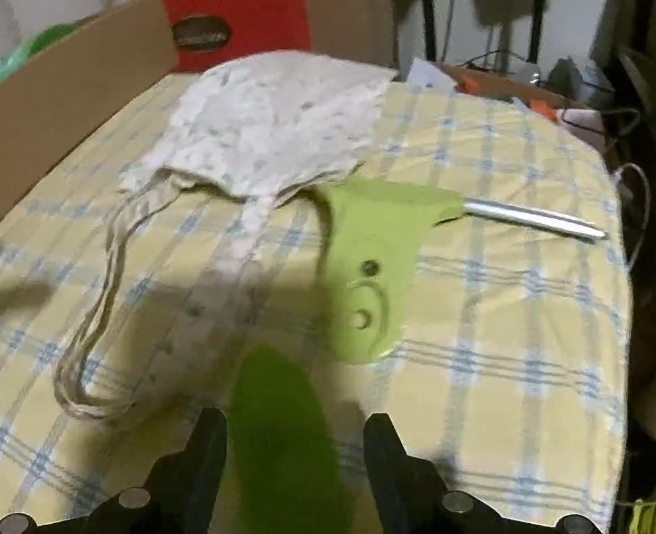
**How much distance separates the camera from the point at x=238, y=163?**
8.5 inches

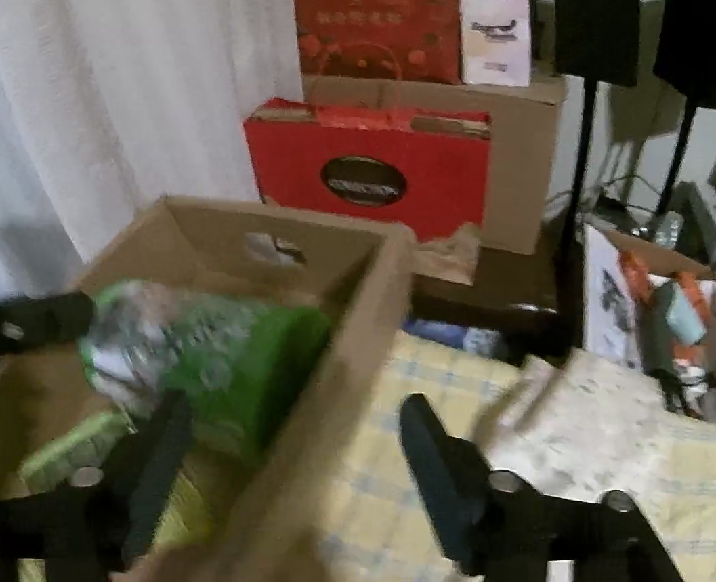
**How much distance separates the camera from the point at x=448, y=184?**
19.7 inches

